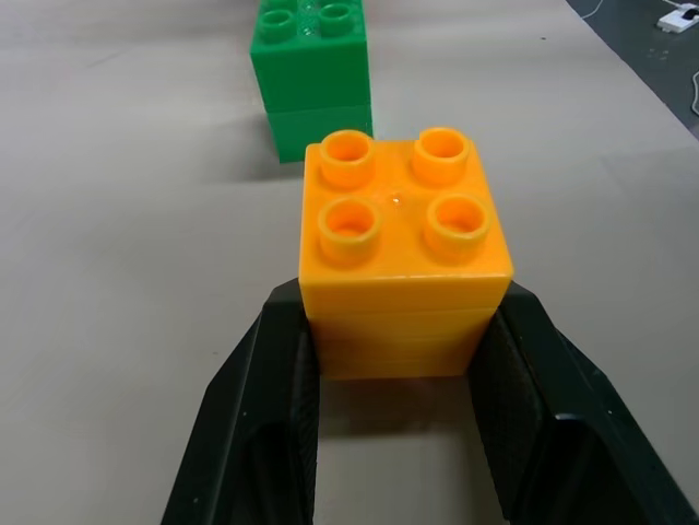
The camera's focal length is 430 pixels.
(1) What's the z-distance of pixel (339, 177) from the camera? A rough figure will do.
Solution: ~3 inches
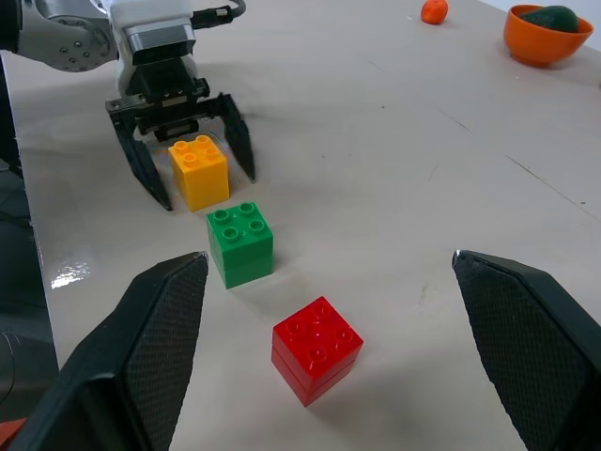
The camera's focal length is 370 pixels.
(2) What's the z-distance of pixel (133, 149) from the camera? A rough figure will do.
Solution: ~10 inches
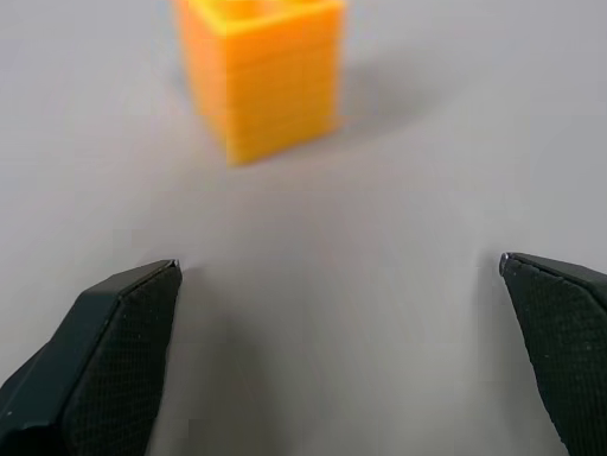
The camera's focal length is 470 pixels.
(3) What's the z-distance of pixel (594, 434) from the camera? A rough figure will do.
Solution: ~3 inches
